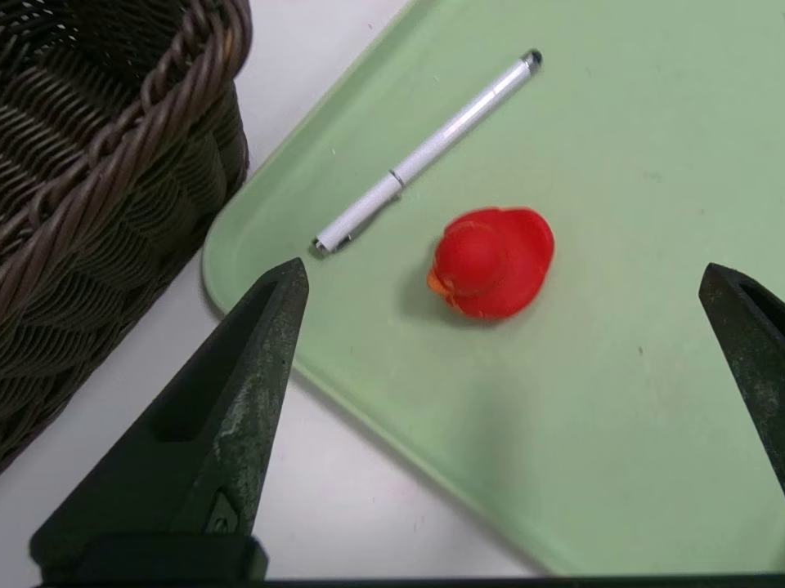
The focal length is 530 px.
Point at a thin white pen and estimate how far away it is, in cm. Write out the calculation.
Location: (429, 151)
Edges: (318, 251), (540, 53)
Apparent size = sqrt((540 - 318)^2 + (251 - 53)^2) = 297 px
True size ≈ 14.0 cm
Distance from the camera = focal length * true size / apparent size = 530 * 14.0 / 297 = 25.0 cm
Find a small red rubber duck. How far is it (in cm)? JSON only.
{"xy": [493, 261], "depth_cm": 19.1}
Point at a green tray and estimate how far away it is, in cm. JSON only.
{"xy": [679, 164], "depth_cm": 23.4}
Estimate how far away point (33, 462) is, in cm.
22.2
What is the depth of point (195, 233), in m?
0.227
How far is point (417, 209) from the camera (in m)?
0.238
